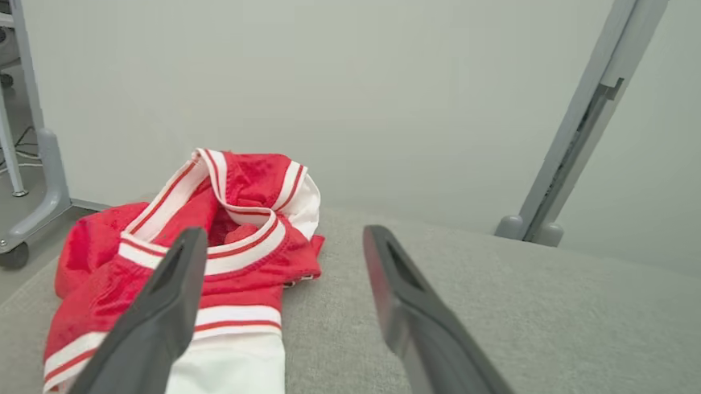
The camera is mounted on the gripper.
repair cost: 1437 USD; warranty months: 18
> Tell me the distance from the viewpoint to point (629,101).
Roughly 67.9 cm
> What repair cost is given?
1437 USD
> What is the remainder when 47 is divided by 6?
5
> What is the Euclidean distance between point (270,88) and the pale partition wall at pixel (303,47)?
Roughly 9.2 cm
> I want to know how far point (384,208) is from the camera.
Roughly 78.8 cm
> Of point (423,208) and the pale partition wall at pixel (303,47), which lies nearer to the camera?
The pale partition wall at pixel (303,47)
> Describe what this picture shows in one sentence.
A crumpled red and white garment with striped trim lies on a grey surface in front of pale panels, with two dark gripper fingers in the foreground.
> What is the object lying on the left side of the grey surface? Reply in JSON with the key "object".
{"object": "red and white garment"}
